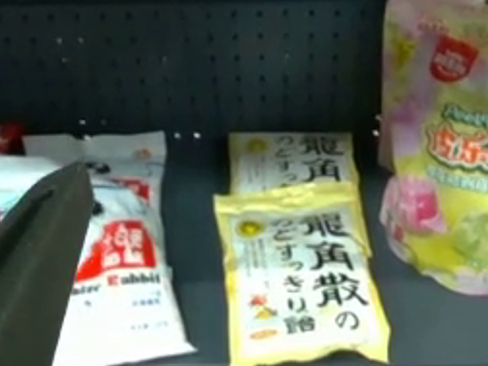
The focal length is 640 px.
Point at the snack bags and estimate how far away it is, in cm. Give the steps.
Pixel: (295, 258)
Opposite edges: (228, 284), (366, 270)
Apparent size = sqrt((366 - 228)**2 + (284 - 270)**2) = 139 px
Physical size ~ 11.7 cm
Depth = focal length * physical size / apparent size = 640 * 11.7 / 139 = 53.9 cm
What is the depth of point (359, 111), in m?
0.660
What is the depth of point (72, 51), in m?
0.604
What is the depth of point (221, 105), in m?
0.650
